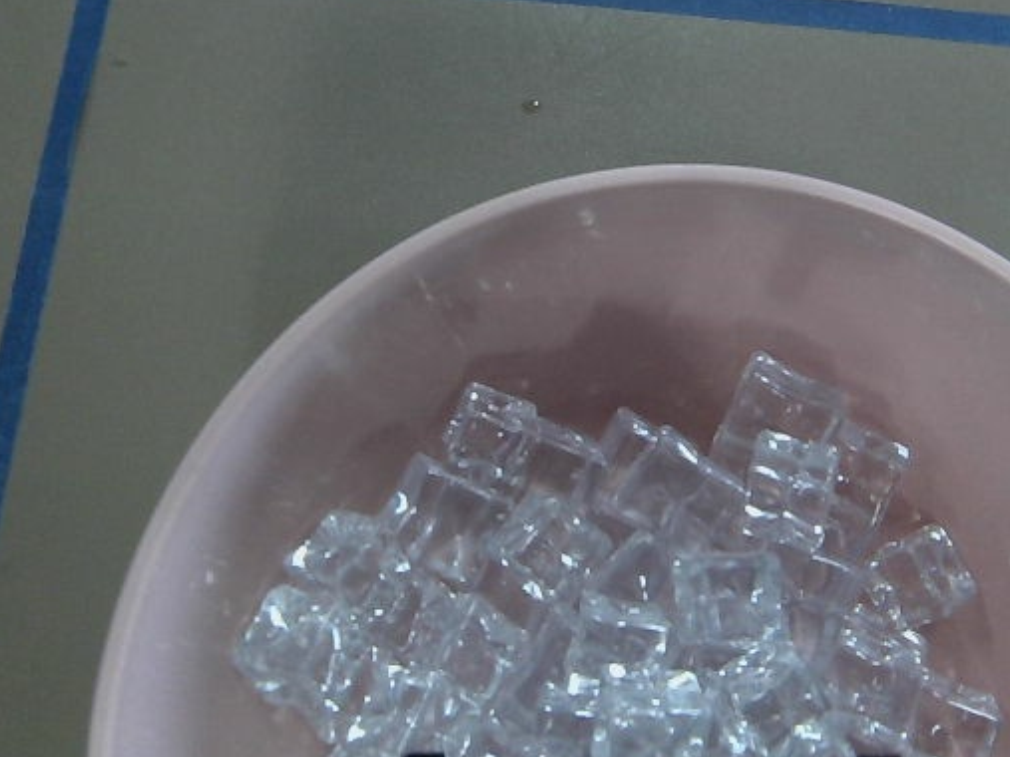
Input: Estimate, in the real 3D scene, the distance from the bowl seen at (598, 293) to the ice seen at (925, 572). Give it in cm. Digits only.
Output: 10.6
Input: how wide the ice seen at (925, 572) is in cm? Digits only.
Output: 1.9
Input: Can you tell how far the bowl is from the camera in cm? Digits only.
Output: 21.0
